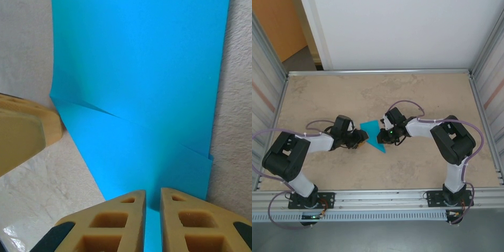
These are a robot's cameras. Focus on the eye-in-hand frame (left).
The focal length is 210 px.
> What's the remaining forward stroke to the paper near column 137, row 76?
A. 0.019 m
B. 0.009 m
A. 0.019 m
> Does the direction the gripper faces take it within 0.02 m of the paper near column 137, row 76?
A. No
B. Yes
A. No
